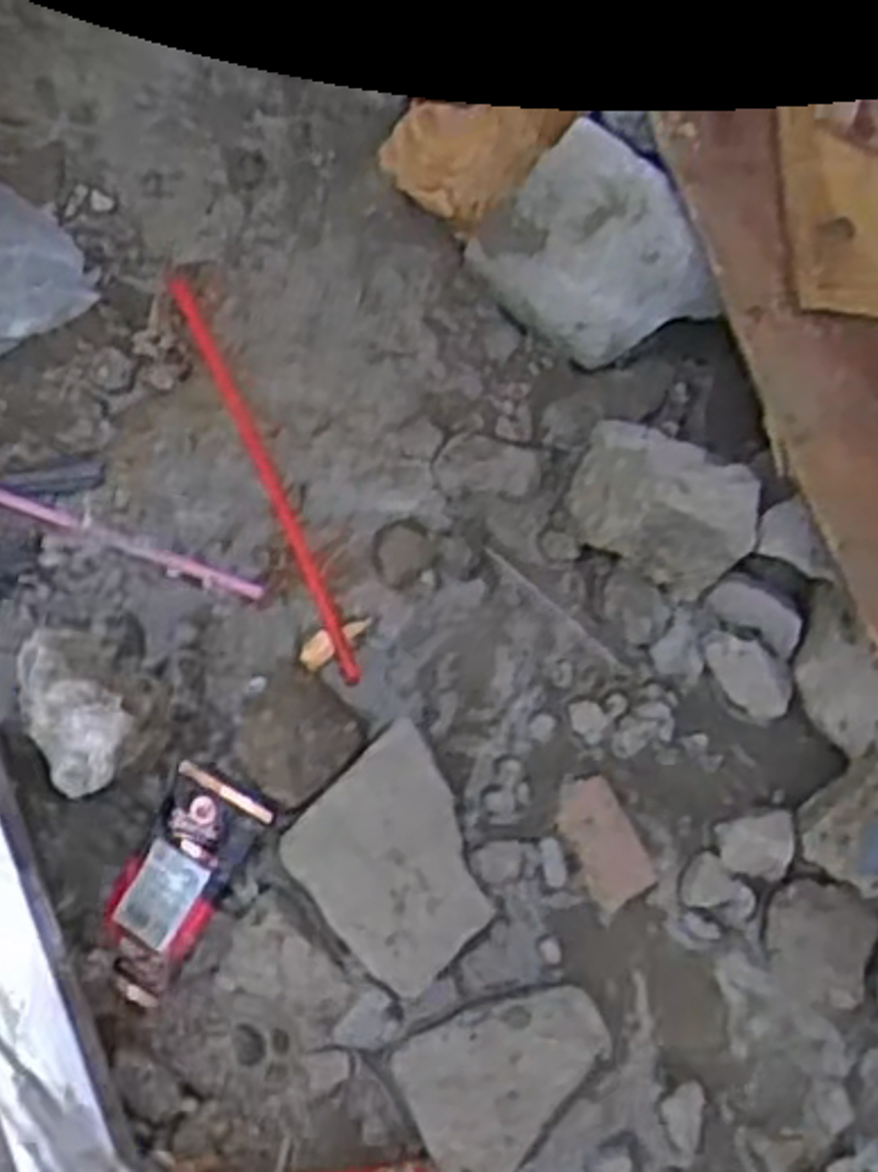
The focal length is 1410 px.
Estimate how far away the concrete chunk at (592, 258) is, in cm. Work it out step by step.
Edges: (541, 156), (718, 315)
Actual span ≈ 12.7 cm
Span in pixels = √((718 - 541)² + (315 - 156)²) = 238 px
Depth = focal length · actual span / span in pixels = 1410 · 12.7 / 238 = 75.2 cm
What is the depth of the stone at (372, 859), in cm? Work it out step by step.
Edges: (336, 778), (471, 941)
Actual span ≈ 10.1 cm
Span in pixels = √((471 - 336)² + (941 - 778)²) = 212 px
Depth = focal length · actual span / span in pixels = 1410 · 10.1 / 212 = 67.2 cm
